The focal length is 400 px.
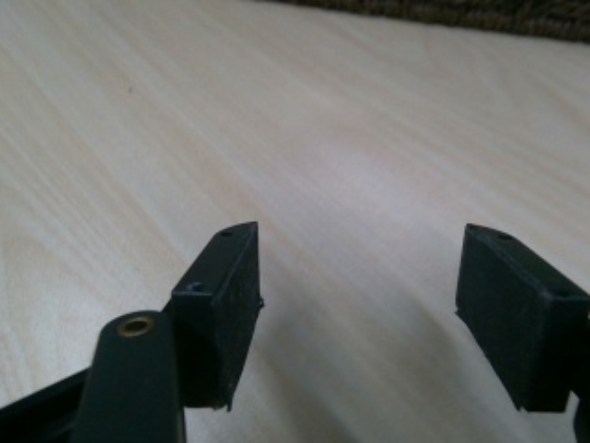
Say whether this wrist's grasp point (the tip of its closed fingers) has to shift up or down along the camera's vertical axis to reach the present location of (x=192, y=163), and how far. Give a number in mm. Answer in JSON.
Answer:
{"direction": "up", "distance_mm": 27}

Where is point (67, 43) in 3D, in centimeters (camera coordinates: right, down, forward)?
(-10.2, -8.0, 18.7)

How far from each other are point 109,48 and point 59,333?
0.13 m

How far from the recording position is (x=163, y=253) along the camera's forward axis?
12.9cm

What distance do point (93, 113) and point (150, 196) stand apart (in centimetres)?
5.1

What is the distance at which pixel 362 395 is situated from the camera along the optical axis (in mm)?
104

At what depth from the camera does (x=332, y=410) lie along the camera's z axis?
10.3 centimetres

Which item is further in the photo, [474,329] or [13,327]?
[13,327]

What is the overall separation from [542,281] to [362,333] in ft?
0.18

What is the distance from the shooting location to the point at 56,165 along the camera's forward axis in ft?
0.49

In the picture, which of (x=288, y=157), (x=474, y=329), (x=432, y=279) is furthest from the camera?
(x=288, y=157)

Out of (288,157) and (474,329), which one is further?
(288,157)

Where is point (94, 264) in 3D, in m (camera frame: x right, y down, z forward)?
(-0.062, 0.014, 0.128)

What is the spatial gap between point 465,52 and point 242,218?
12.4 centimetres

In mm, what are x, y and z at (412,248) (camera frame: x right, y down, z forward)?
(37, 9, 125)

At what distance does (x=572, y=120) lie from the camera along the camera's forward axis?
14.8 cm

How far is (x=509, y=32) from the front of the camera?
177mm

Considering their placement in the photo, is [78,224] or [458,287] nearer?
[458,287]

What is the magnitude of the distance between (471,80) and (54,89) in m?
0.17

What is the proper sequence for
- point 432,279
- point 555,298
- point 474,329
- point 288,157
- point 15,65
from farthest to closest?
point 15,65 > point 288,157 > point 432,279 > point 474,329 > point 555,298

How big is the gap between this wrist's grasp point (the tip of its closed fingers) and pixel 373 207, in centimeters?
2.7

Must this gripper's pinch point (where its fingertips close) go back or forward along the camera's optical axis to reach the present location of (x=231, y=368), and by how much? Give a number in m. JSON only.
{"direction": "back", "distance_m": 0.037}

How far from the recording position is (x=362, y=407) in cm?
10.3

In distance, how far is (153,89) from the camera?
0.17 meters

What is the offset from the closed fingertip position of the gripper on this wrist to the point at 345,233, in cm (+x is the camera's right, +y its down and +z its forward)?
(0.1, -0.3, 1.8)

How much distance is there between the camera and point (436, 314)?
0.11 m

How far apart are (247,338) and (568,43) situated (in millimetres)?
190
